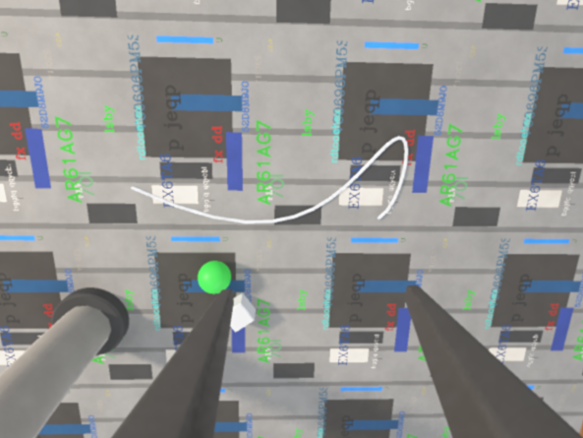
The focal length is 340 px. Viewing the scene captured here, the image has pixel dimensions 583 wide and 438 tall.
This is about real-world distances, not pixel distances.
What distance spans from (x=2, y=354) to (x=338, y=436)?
1.604 ft

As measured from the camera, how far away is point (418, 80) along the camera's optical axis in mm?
391

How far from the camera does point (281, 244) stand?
1.424ft

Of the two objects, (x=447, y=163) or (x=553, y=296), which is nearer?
(x=447, y=163)

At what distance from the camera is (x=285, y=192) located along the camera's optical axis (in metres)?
0.417

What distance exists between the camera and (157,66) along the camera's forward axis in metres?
0.374

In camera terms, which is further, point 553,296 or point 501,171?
point 553,296

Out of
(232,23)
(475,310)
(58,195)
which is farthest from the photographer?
(475,310)

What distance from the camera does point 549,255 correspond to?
1.493 ft

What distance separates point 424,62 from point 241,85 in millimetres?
208

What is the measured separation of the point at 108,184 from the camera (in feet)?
1.326

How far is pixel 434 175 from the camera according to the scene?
1.378 feet

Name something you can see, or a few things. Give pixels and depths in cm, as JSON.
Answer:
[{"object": "ball", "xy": [214, 277], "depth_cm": 40.1}, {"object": "cube", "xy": [242, 312], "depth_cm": 42.3}]

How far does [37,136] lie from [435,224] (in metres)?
0.487

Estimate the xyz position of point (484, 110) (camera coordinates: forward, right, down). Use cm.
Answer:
(40.3, 22.6, -12.7)

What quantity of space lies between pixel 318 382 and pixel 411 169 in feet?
1.058

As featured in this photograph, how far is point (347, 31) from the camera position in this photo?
1.226 feet

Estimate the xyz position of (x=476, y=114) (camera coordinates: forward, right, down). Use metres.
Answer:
(0.404, 0.218, -0.123)
